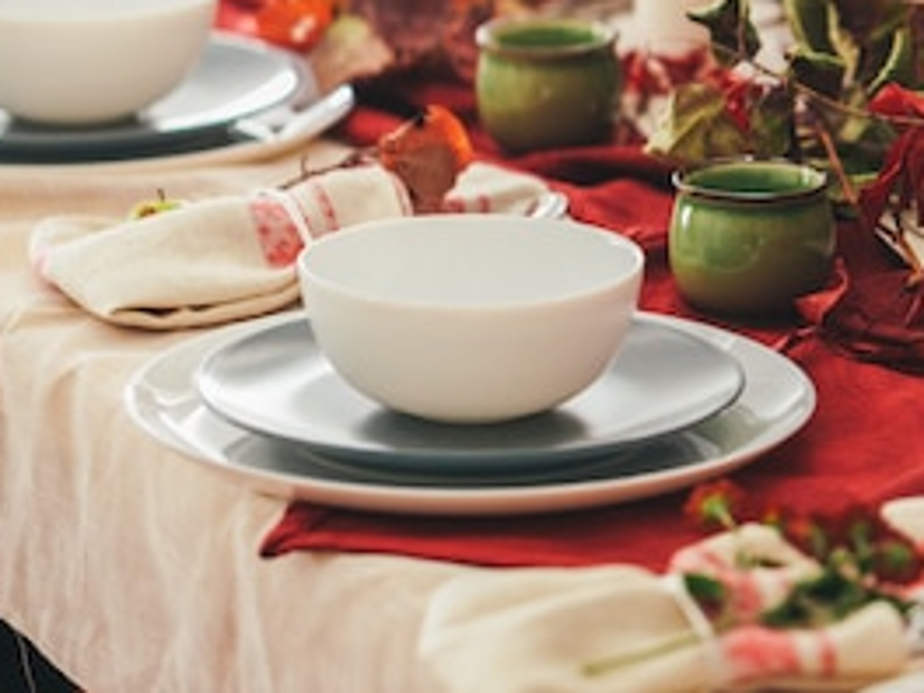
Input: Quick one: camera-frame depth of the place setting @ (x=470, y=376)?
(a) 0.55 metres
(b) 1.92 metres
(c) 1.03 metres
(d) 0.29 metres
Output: b
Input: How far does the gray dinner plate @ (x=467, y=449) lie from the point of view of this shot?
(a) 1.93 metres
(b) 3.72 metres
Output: a
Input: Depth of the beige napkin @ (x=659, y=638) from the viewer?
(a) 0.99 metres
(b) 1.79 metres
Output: b
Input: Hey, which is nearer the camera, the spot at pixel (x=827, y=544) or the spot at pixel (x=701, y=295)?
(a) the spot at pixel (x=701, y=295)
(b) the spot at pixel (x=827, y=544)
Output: b
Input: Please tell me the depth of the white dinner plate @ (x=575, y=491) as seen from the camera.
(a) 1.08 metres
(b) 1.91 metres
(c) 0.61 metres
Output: b
